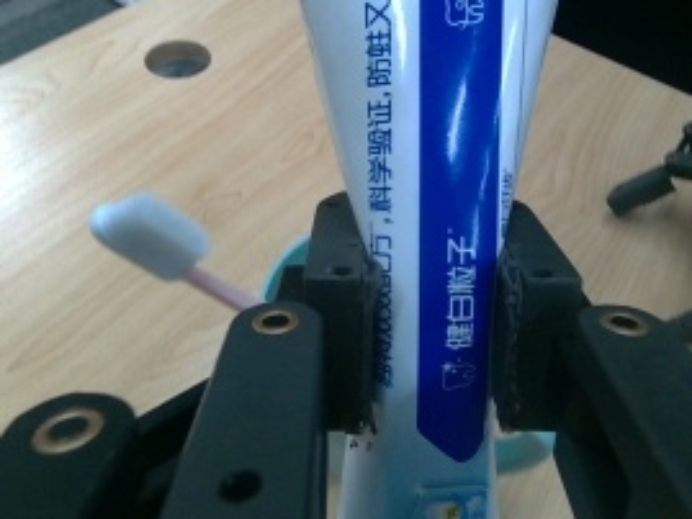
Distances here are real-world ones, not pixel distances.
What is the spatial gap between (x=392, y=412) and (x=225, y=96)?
0.363m

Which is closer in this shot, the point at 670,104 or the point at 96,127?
the point at 96,127

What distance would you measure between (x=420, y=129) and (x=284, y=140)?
0.316 m

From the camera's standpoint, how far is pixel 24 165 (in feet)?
1.180

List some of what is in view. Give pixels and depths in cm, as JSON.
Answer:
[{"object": "toothbrush", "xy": [160, 245], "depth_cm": 14.8}, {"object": "blue-and-white toothpaste tube", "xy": [456, 196], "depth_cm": 8.5}]

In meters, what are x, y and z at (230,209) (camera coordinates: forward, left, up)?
(0.349, 0.071, 0.031)

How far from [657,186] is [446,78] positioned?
1.038 ft

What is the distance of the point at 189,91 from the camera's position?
1.353ft

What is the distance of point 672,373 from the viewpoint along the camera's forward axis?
0.064 metres

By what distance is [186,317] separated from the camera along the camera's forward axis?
304 millimetres

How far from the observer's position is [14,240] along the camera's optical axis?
1.072 ft

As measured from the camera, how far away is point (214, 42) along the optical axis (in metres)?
0.449

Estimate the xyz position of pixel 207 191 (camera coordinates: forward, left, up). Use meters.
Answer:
(0.357, 0.086, 0.043)

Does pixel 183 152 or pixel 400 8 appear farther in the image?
pixel 183 152

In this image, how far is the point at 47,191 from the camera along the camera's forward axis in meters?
0.349

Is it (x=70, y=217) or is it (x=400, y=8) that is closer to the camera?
(x=400, y=8)

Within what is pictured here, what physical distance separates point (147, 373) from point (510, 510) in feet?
0.610

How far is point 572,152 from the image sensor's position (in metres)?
0.401
